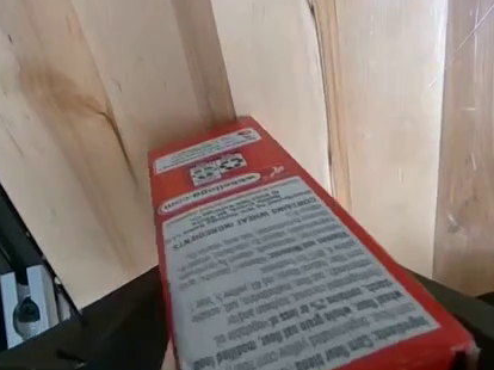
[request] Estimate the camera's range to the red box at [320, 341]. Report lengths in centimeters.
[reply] approximately 6 cm
